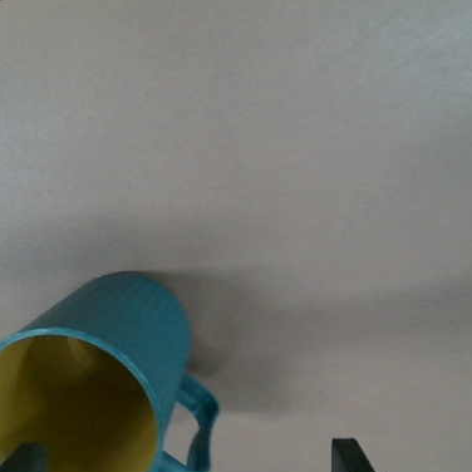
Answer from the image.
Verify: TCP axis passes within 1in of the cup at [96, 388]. nope
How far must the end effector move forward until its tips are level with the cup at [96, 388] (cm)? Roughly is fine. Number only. 11
